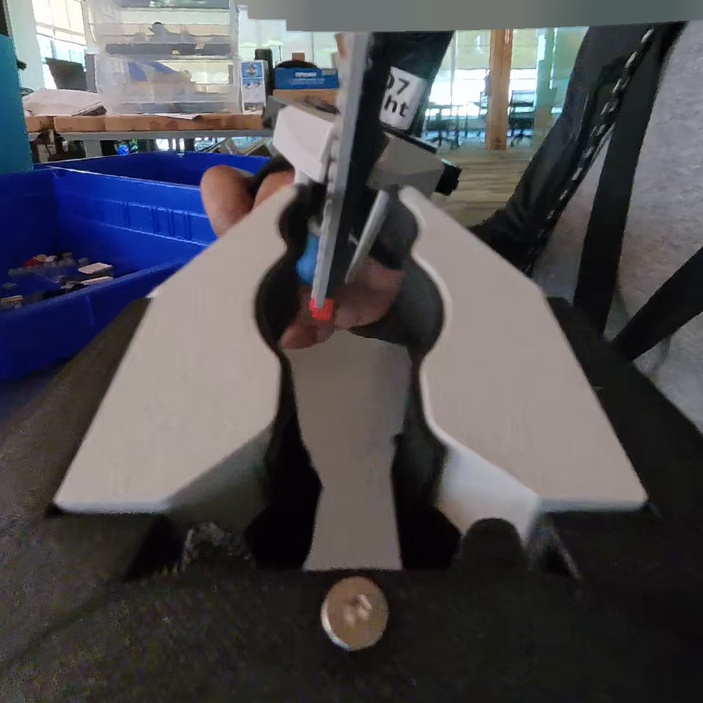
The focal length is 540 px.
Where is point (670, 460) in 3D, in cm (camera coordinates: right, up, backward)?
(4.0, -1.3, -7.1)

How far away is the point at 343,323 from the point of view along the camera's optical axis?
256 mm

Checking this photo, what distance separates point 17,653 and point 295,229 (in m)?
0.083

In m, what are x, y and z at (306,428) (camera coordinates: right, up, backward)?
(-0.027, -0.041, -0.330)

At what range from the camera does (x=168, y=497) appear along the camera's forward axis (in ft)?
0.224

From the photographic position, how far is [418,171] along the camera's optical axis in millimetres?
173

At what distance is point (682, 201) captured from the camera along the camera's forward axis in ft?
0.644

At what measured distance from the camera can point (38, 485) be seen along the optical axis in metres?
0.070

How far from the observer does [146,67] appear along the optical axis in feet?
5.041

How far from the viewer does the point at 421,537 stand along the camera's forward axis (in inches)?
9.70

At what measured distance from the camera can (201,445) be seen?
0.241 feet

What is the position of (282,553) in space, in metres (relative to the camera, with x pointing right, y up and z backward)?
(-0.028, -0.078, -0.240)

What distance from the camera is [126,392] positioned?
0.080 meters
